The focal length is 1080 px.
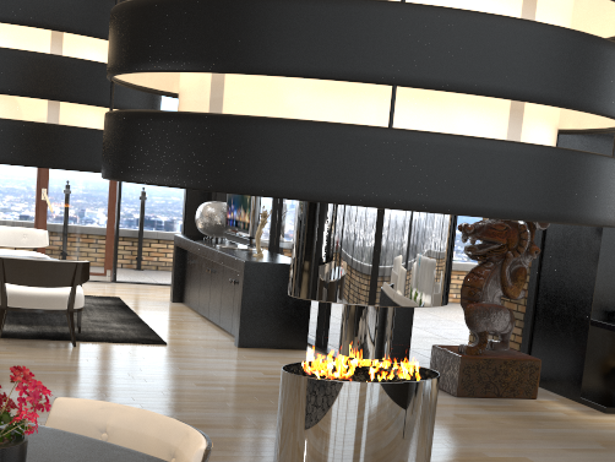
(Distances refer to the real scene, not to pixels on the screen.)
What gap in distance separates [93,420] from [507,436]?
4205 mm

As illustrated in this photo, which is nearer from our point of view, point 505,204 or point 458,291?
point 505,204

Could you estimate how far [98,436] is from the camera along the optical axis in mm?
2838

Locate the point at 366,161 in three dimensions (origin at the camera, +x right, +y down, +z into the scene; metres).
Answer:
(0.05, -0.06, 0.89)

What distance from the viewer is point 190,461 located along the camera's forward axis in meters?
2.50

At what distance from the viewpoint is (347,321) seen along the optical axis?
208 inches

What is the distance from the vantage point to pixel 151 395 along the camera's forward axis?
6.89m

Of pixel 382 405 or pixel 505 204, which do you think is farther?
pixel 382 405

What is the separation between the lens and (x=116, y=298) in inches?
459

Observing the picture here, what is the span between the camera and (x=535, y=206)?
93cm

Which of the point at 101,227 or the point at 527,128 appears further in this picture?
the point at 101,227

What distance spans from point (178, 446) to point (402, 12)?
1.93 m

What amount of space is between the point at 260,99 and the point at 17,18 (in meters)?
0.72

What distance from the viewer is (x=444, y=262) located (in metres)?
5.29

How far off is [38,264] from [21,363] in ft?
3.14

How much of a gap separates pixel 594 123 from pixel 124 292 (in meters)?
11.6

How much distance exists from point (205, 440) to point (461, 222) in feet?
20.1

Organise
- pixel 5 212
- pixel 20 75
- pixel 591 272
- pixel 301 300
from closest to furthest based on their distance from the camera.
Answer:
pixel 20 75 < pixel 591 272 < pixel 301 300 < pixel 5 212

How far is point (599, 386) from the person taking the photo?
26.2ft

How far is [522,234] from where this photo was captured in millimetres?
7986

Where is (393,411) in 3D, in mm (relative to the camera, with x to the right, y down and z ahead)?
(416, 865, 5141)

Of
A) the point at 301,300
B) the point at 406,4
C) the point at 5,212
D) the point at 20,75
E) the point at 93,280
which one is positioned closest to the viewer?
the point at 406,4

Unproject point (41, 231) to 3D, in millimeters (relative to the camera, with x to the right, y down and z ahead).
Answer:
(-2853, 12, 11753)
